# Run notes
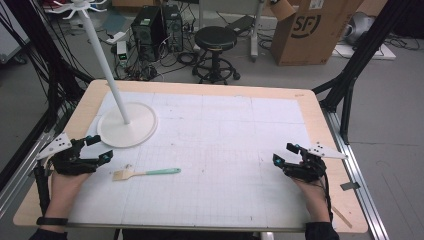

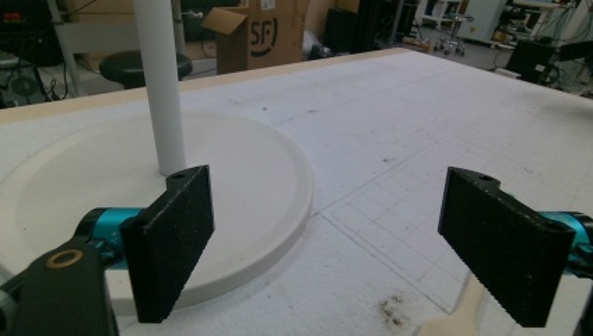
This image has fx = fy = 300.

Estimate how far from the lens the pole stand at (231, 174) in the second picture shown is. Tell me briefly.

Looks like 22.6 centimetres.

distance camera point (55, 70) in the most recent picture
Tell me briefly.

206.3 centimetres.

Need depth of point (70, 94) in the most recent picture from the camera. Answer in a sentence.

I'd estimate 170.7 centimetres.

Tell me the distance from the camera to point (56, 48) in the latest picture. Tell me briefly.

Close to 211.1 centimetres.

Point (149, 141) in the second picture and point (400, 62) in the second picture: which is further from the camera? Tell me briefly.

Point (400, 62) in the second picture, I'd say.

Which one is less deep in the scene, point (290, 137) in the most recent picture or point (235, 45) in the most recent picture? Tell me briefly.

Point (290, 137) in the most recent picture, I think.

